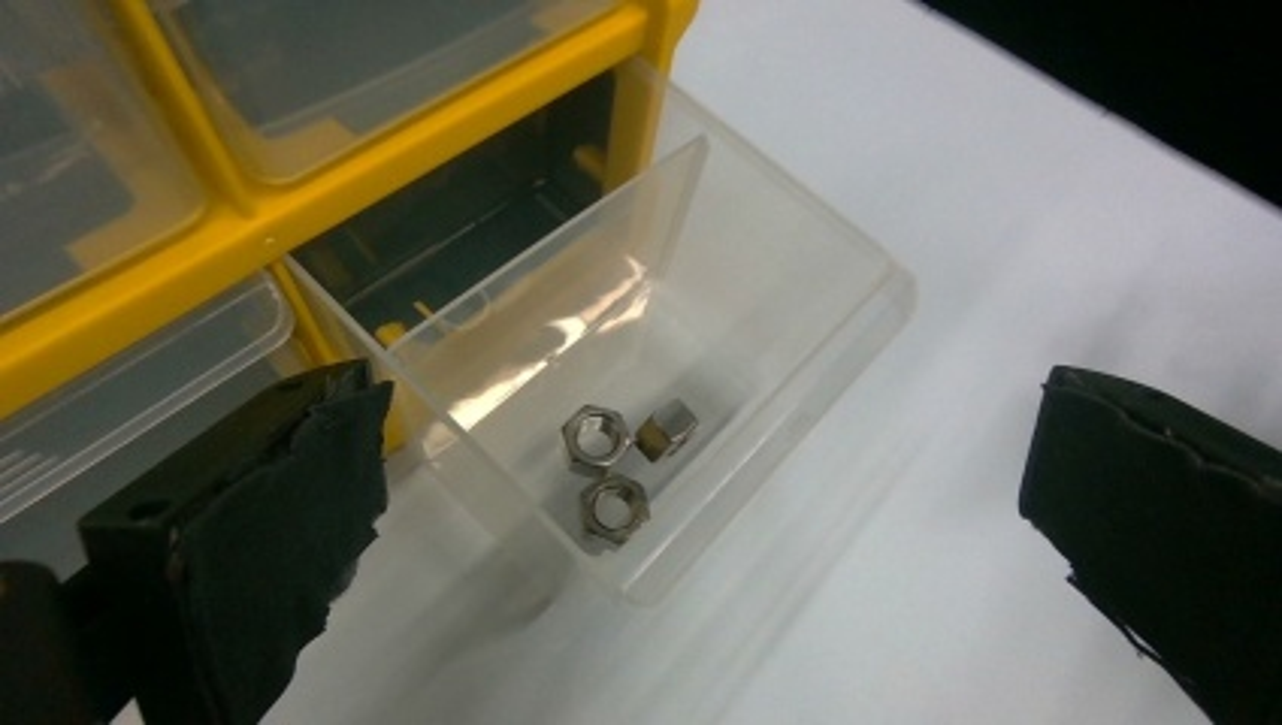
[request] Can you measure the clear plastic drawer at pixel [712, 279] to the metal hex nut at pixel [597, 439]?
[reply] Estimated: 7.3 centimeters.
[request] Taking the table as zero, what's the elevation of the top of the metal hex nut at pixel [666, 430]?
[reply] Its top is 1.7 centimeters up.
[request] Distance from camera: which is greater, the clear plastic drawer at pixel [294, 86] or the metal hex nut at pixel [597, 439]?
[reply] The metal hex nut sits farther back.
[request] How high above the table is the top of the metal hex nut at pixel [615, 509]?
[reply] Its top is 3.6 centimeters up.
